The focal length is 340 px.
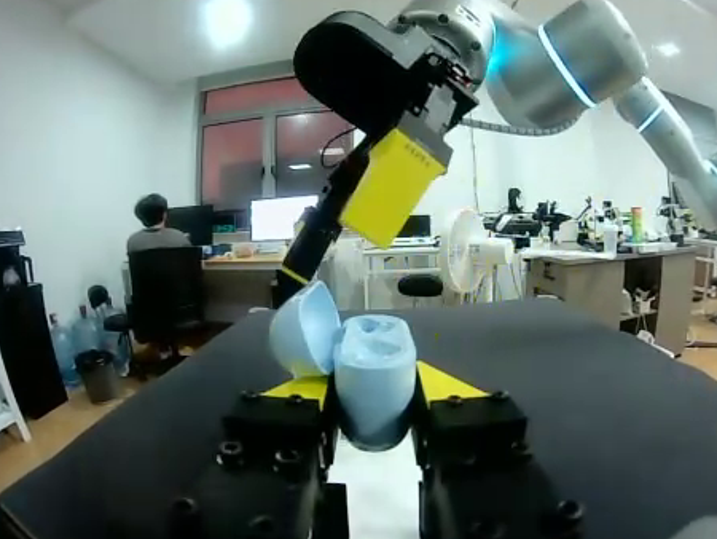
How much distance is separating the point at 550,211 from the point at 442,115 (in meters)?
1.83

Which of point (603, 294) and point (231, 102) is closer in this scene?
point (603, 294)

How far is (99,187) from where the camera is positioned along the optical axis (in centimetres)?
190.8

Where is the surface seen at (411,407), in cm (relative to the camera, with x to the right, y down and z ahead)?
(1.7, 4.5, 10.2)

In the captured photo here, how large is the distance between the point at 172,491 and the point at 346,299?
93.15 inches

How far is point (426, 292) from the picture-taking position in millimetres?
1851

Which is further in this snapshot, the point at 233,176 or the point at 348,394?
the point at 233,176

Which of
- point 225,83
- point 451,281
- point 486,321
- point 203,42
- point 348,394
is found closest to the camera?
point 348,394

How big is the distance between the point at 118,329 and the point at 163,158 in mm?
1754

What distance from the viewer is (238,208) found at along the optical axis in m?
2.82

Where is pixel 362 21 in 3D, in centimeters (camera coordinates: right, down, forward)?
(0.1, -15.1, 16.5)

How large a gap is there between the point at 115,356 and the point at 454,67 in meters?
2.31

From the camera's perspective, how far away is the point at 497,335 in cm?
49.4

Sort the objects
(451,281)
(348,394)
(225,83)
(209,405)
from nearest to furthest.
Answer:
(348,394)
(209,405)
(451,281)
(225,83)

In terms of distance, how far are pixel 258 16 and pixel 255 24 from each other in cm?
11.5

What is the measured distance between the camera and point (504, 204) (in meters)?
2.50

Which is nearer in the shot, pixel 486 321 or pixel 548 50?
pixel 548 50

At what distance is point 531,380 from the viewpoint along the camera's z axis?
33.0cm

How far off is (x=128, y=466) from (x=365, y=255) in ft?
6.59

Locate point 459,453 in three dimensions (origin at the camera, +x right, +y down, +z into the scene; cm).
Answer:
(2.5, 4.7, 7.3)

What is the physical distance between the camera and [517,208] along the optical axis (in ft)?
6.13

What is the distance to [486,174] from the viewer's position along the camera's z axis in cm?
250.2

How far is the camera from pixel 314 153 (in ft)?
9.00
